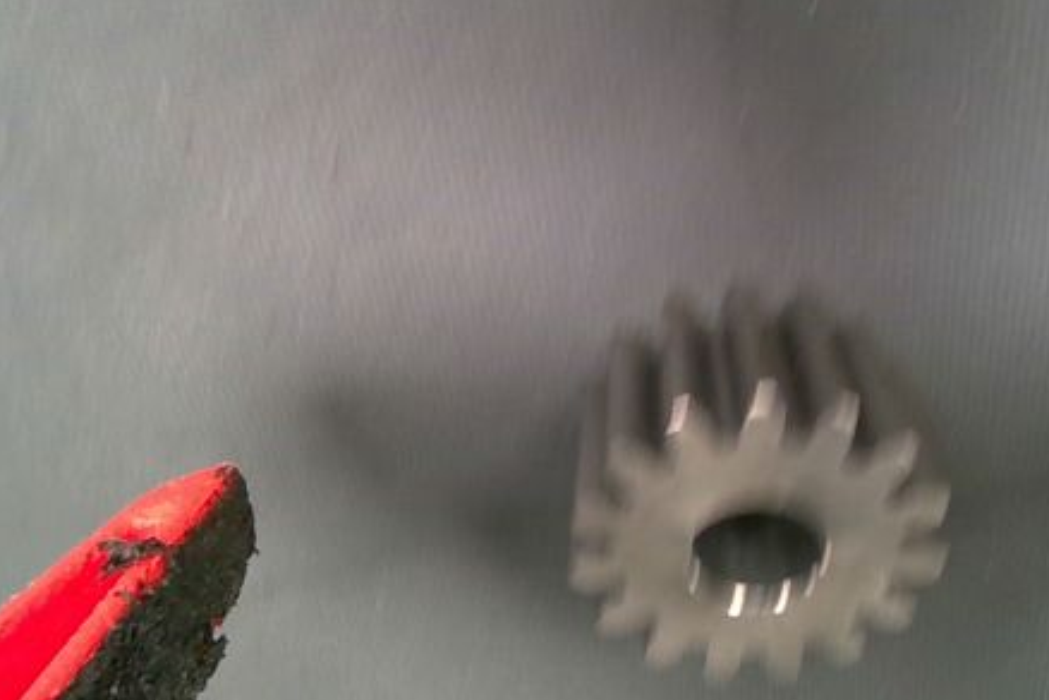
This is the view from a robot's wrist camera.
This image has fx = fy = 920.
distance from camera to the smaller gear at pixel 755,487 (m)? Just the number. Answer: 0.099
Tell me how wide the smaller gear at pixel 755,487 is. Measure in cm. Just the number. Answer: 4.1
